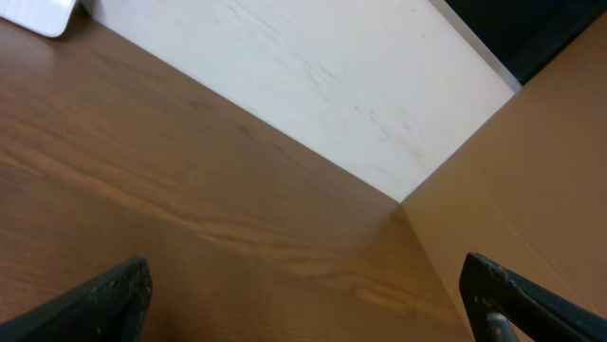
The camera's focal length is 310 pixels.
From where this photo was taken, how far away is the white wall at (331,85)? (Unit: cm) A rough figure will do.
Around 58 cm.
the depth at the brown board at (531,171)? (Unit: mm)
542 mm or so.
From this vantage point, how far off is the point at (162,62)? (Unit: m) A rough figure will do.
It's roughly 0.51 m from the lens.
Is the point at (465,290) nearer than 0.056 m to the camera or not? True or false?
False.
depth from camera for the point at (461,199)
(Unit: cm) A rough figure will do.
The point at (461,199) sits about 63 cm away.
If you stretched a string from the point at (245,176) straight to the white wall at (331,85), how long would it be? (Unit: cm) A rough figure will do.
I'd say 26 cm.
